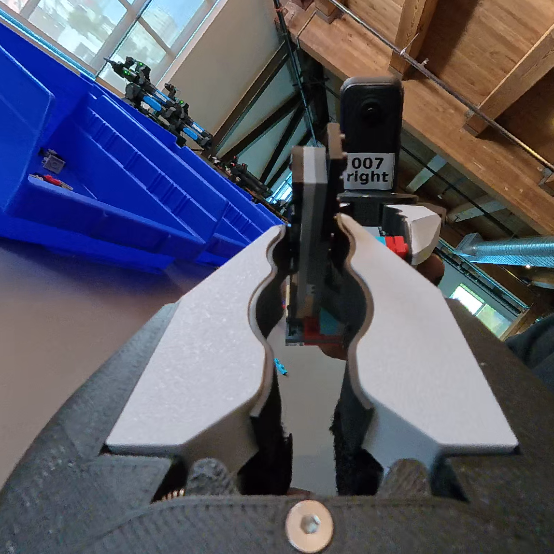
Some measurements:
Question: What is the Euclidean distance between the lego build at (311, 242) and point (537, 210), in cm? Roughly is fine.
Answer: ~553 centimetres

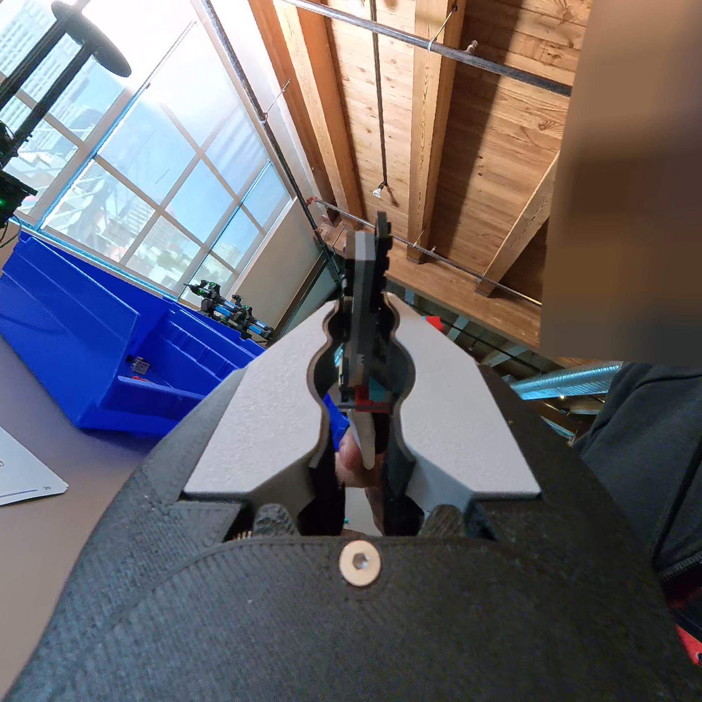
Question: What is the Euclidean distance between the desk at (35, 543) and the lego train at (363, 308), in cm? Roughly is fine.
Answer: ~20 centimetres

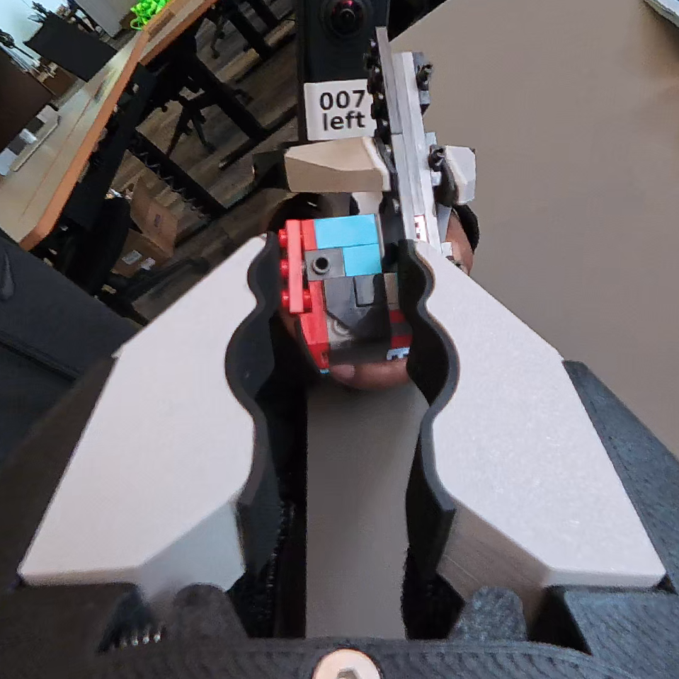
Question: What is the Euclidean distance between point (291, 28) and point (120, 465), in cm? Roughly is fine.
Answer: ~403 centimetres

